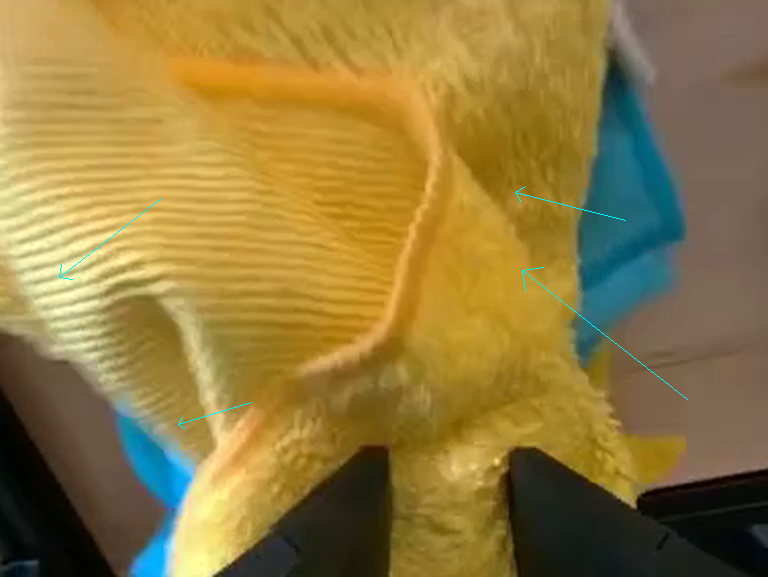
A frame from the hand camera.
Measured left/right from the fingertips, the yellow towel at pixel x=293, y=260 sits one inch left.
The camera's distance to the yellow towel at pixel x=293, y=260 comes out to four inches.
